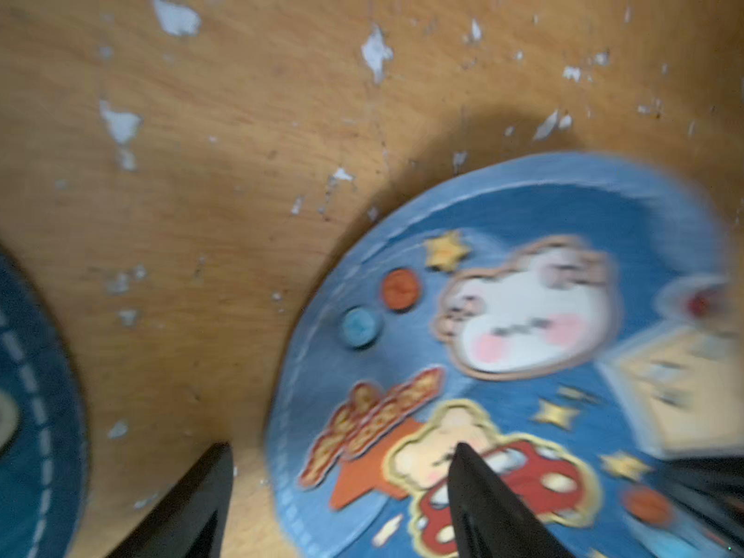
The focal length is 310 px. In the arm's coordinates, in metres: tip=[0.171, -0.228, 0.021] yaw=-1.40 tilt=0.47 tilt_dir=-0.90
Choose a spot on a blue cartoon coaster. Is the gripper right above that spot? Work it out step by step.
Blue cartoon coaster: pixel (550, 347)
Spot straight below the gripper: (316, 437)
Offset right in the image ≈ 0.080 m
Offset up in the image ≈ 0.023 m
Image right, in the arm's axes = (cos(yaw), sin(yaw)) = (cos(-1.40), sin(-1.40)) = (0.170, -0.985)
Image up, in the arm's axes = (-sin(yaw), cos(yaw)) = (0.985, 0.170)
Move = offset right × image right + offset up × image up = 0.080 × (0.170, -0.985) + 0.023 × (0.985, 0.170) = (0.036, -0.075) m
Goal = tip + move = (0.171, -0.228) + (0.036, -0.075) = (0.207, -0.303) m
Length of the move = √(0.036² + (-0.075)²) = 0.083 m
Lined up (within 0.02 m)? 0.083 ≥ 0.02, so no
